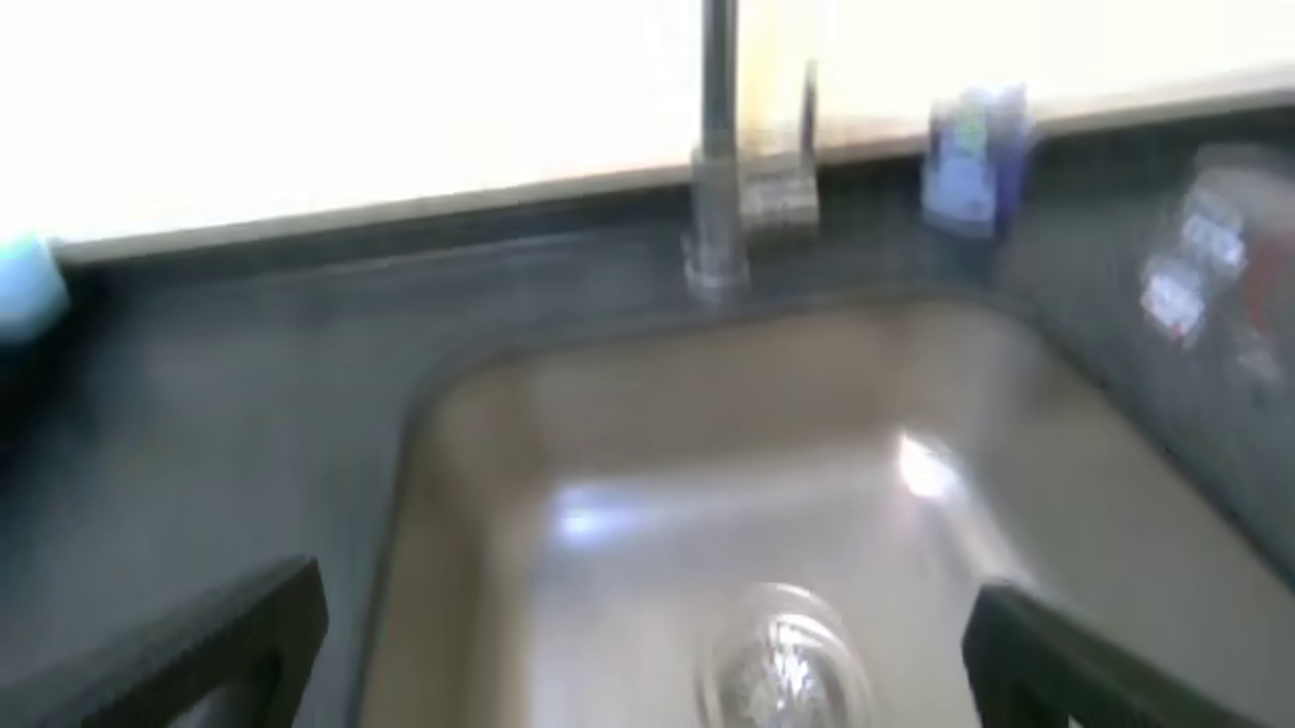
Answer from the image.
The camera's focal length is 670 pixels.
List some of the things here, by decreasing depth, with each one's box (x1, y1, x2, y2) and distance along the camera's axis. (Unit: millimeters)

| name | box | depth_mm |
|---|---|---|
| stainless steel sink | [362, 301, 1295, 728] | 530 |
| light blue object | [923, 89, 1030, 239] | 502 |
| metal faucet | [684, 0, 817, 299] | 469 |

